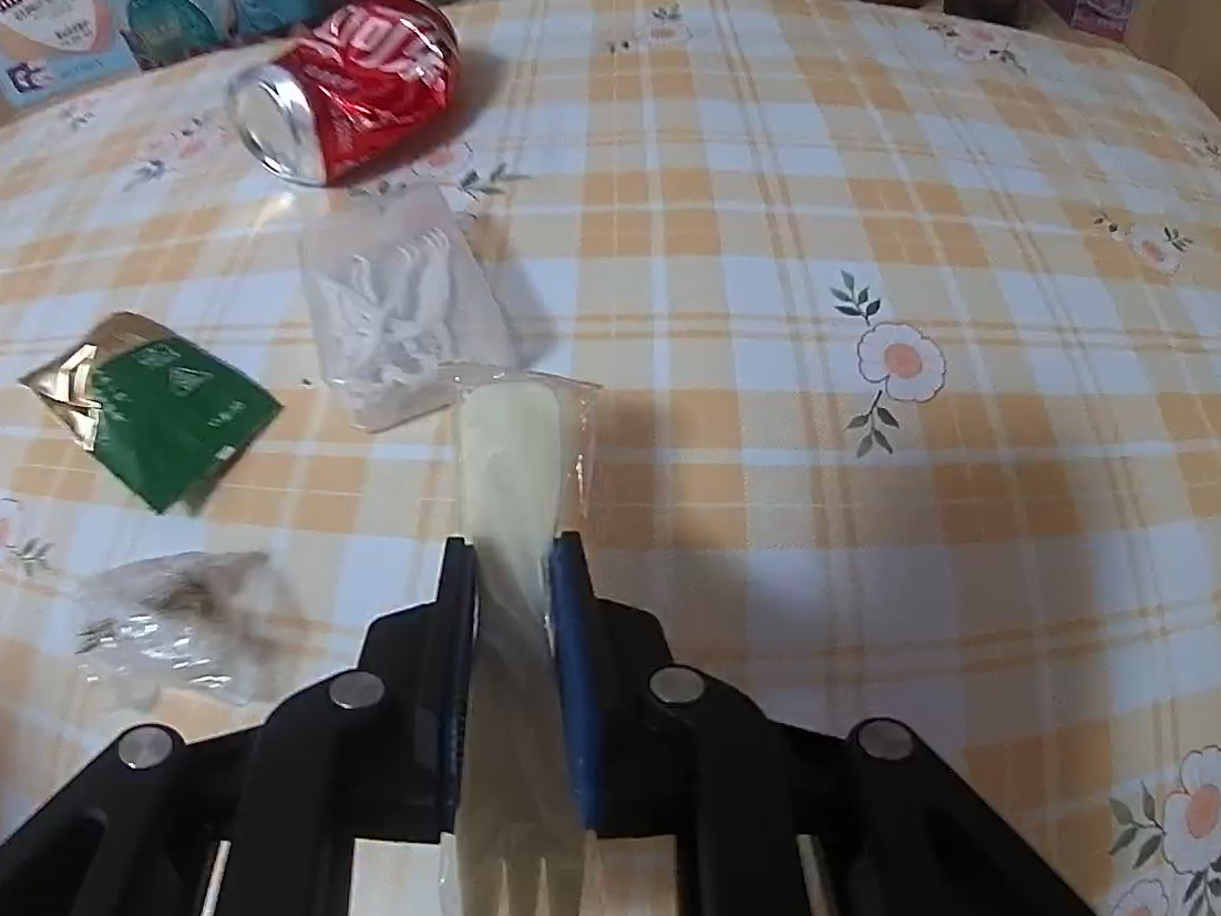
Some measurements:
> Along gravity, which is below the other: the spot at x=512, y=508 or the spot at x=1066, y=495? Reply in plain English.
The spot at x=1066, y=495 is lower.
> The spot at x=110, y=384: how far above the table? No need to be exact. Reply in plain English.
It's 0.02 m up.
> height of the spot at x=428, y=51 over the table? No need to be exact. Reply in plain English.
It's 0.03 m up.
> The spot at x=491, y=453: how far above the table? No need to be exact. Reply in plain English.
It's 0.05 m up.
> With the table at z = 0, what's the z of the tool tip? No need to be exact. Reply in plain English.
The drop is 0.04 m.
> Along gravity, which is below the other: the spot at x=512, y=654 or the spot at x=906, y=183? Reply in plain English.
It's the spot at x=906, y=183.
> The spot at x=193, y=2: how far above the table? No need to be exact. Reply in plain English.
It's 0.04 m up.
